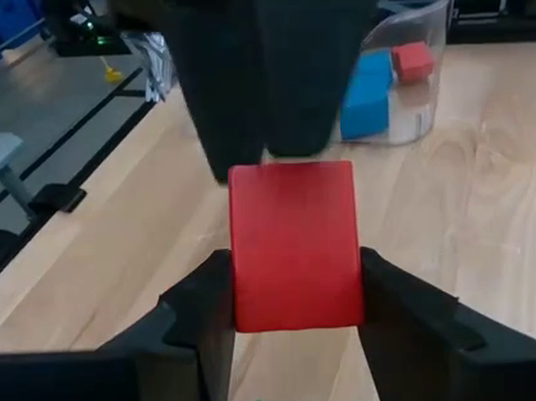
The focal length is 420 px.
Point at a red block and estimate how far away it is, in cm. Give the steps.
Pixel: (293, 227)
Edge pixels: (232, 249), (358, 243)
Apparent size = sqrt((358 - 232)**2 + (249 - 243)**2) = 126 px
Physical size ~ 2.9 cm
Depth = focal length * physical size / apparent size = 420 * 2.9 / 126 = 9.7 cm
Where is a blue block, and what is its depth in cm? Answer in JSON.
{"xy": [365, 110], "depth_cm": 31.8}
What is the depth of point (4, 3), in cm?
279.7
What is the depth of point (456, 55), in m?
0.389
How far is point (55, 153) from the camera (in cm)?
203.7
